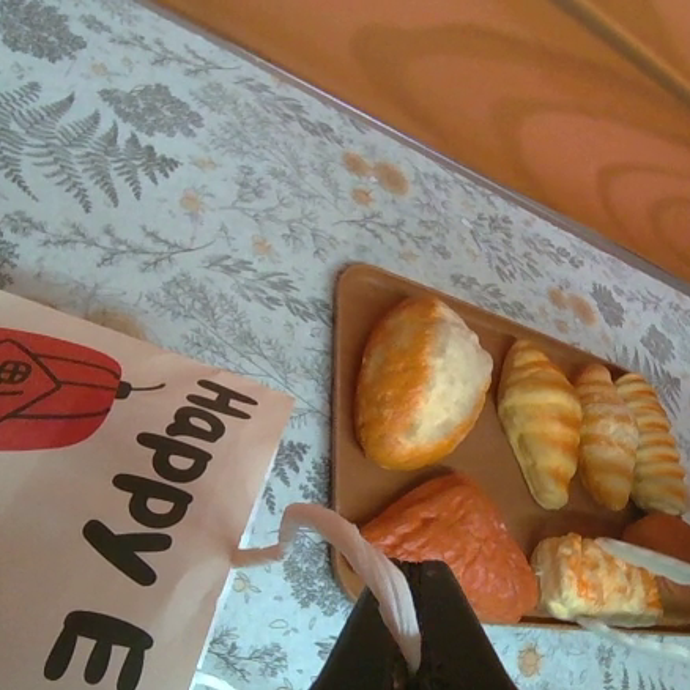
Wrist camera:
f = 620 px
If a robot asked for the leftmost of the round bun and the reddish wedge pastry picked the round bun, did it make a mistake?
=> yes
Seen from the camera, in which direction would pushing the round bun sideways never bring it nearer to the reddish wedge pastry: left or right?
=> right
Suppose the photo is turned upside down. Does the oval loaf end up nearer the bottom than the reddish wedge pastry?
=> yes
